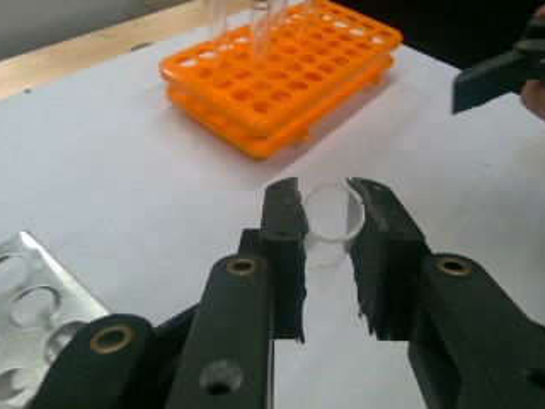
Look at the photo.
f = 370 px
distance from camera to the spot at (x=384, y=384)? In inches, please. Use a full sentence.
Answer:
The spot at (x=384, y=384) has a depth from the camera of 8.2 inches.
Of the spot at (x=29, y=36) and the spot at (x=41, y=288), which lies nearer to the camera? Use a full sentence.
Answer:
Looking at the spot at (x=29, y=36) and the spot at (x=41, y=288), what sits nearer the lens is the spot at (x=41, y=288).
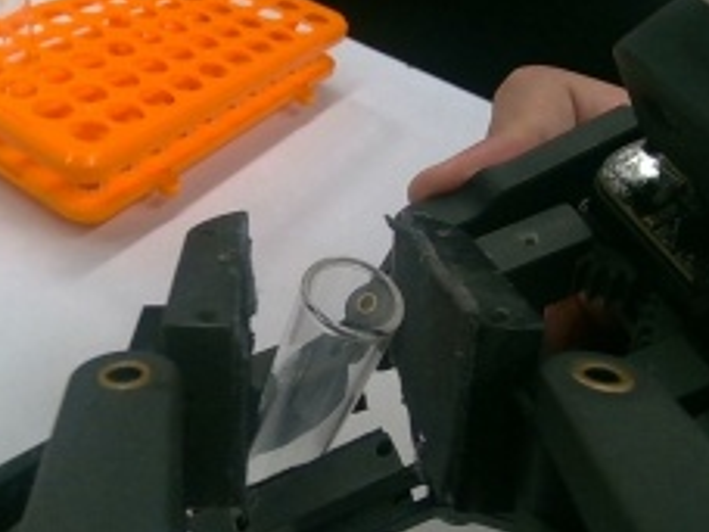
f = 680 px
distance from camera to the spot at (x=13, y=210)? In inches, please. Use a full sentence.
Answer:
The spot at (x=13, y=210) has a depth from the camera of 11.7 inches.
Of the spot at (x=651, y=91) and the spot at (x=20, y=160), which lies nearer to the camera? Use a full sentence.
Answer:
Looking at the spot at (x=651, y=91) and the spot at (x=20, y=160), what sits nearer the lens is the spot at (x=651, y=91).
